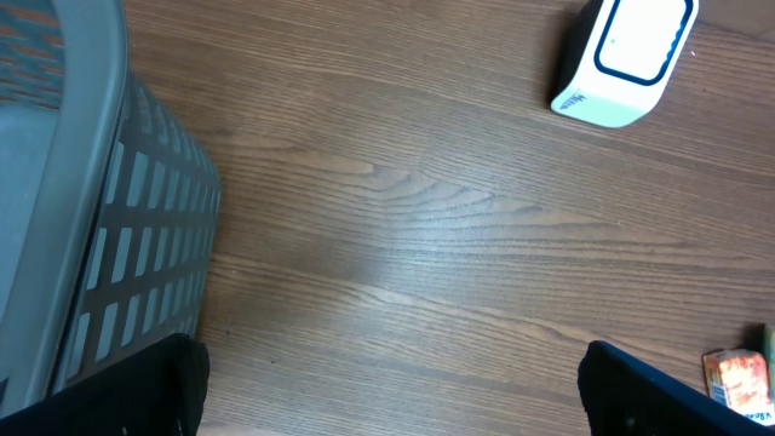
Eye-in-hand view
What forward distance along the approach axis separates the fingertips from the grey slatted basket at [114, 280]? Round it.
0.08 meters in the pointing direction.

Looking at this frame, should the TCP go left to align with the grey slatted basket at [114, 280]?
Yes.

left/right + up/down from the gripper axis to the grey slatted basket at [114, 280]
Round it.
The gripper should go 0.13 meters to the left and 0.03 meters down.

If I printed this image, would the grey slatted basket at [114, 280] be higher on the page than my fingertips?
Yes.

